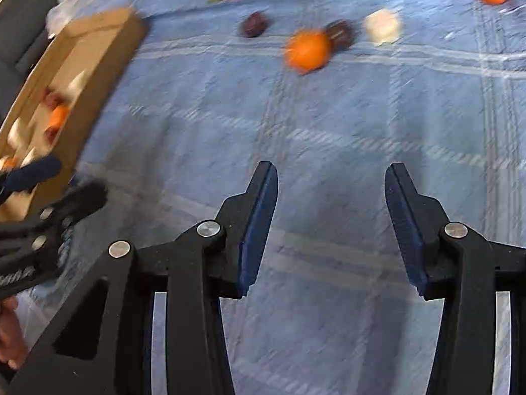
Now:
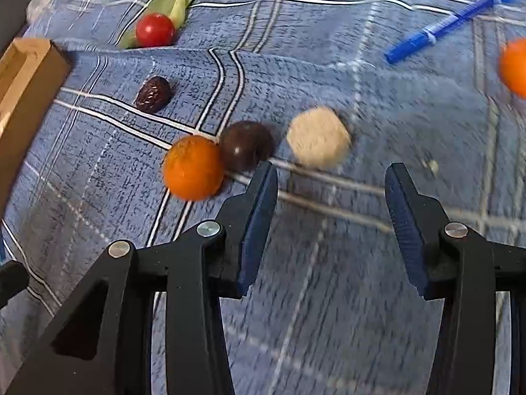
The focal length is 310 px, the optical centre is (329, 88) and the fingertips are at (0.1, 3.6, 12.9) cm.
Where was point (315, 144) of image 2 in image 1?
[384, 24]
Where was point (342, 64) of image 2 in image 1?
out of view
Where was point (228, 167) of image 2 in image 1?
[331, 46]
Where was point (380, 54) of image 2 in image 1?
out of view
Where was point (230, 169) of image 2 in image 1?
[332, 48]
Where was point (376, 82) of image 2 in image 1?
out of view
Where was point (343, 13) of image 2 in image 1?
out of view
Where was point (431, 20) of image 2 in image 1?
out of view
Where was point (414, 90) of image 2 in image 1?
out of view
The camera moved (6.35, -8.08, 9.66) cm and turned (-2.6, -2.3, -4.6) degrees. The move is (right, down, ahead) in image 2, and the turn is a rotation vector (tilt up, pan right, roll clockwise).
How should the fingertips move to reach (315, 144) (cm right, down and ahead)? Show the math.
In image 1: (384, 24)
Lens distortion: small
With the camera's turn undone = (384, 24) rotated by (2.6, 2.3, 4.6) degrees = (403, 14)
Disparity in y = 14 - 144 = -130 px
Pixels from centre = 14 - 88 = -74 px
Depth = (focal length * move down - pixels from centre * move ahead) / disparity = (310 * (-8.08) - (-74) * 9.66) / (-130) = (-2504.8 - (-714.84)) / (-130) = -1789.96 / (-130) = 13.8 cm
Right of the camera = (x - centre x) * depth / focal length = (315 - 329) * 13.8 / 310 = -0.6 cm
Down from the camera = (y - centre y) * depth / focal length = (144 - 88) * 13.8 / 310 = 2.5 cm
From the fingertips = (right, down, depth) - fingertips = (-0.6, 2.5, 13.8) - (0.1, 3.6, 12.9) = (-0.7, -1.1, 0.9) cm
Between the fingers? maybe
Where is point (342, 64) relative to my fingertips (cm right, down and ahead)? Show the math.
In image 1: out of view, so can't triangulate
Depth: about 15.7 cm
Right of the camera = (x - centre x) * depth / focal length = (342 - 329) * 15.7 / 310 = 0.7 cm
Down from the camera = (y - centre y) * depth / focal length = (64 - 88) * 15.7 / 310 = -1.2 cm
From the fingertips = (right, down, depth) - fingertips = (0.7, -1.2, 15.7) - (0.1, 3.6, 12.9) = (0.6, -4.8, 2.8) cm
Between the fingers? no
